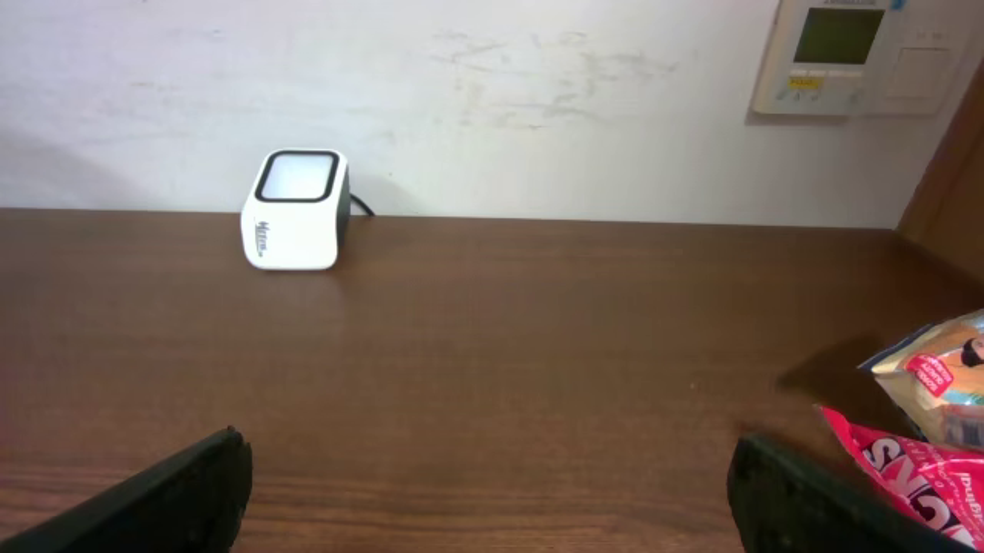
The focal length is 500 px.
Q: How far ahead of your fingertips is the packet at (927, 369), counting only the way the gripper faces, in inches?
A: 6.9 in
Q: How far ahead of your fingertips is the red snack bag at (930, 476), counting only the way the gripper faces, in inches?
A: 4.3 in
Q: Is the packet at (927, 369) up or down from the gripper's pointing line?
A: Down
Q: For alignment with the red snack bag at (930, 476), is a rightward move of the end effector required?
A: Yes
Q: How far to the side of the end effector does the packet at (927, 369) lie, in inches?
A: 10.3 in to the right
